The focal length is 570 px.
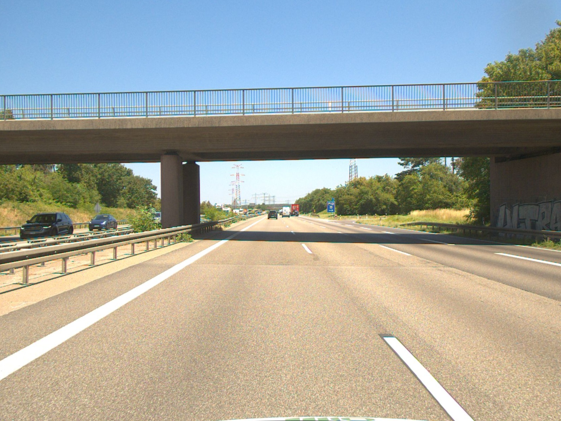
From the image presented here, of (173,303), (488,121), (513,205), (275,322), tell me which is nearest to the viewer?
(275,322)

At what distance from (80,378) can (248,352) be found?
5.71 feet

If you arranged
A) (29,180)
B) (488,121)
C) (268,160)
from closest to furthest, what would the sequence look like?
(488,121)
(268,160)
(29,180)

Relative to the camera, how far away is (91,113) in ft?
97.0

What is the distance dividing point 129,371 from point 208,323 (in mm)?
2488

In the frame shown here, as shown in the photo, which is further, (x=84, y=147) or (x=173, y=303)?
(x=84, y=147)

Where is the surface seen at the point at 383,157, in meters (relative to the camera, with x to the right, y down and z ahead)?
(7.02, -3.42, 38.34)

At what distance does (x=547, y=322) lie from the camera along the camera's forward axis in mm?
8045

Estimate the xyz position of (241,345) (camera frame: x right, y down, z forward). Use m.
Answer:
(-0.45, 1.48, 6.57)

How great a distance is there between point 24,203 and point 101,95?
48.2 metres

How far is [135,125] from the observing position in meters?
29.1

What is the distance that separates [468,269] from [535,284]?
10.7 feet

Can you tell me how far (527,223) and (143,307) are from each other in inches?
1196

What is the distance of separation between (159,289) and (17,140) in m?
24.3

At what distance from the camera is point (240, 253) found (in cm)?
2114

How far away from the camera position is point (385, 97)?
91.5 ft

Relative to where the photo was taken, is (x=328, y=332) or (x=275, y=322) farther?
(x=275, y=322)

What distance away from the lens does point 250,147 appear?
3051 centimetres

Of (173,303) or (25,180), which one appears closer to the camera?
(173,303)

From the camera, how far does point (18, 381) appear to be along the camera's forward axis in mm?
5172

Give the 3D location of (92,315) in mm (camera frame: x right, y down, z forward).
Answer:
(-2745, 1452, 8365)

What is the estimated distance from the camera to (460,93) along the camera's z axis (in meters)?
27.5

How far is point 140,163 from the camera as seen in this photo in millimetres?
40834
